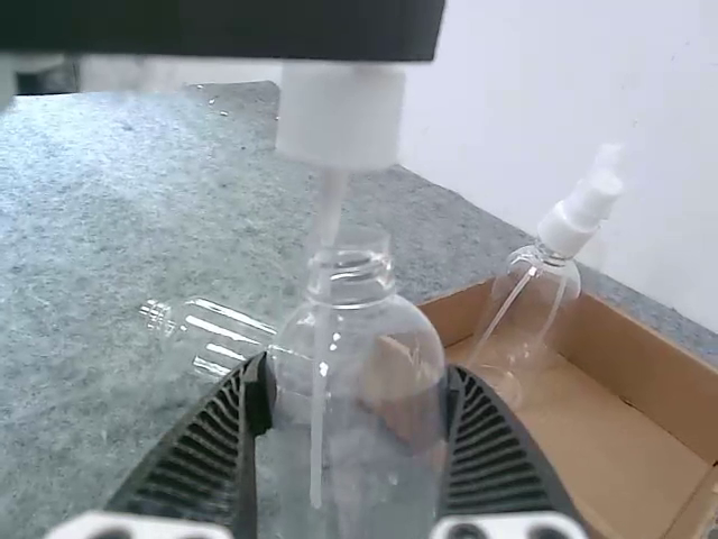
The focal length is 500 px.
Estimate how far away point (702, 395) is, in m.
0.292
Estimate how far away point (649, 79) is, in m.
0.418
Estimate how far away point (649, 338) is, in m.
0.307
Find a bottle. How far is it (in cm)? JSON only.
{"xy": [355, 440], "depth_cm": 12.5}
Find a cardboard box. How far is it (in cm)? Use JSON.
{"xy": [622, 416], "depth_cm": 31.9}
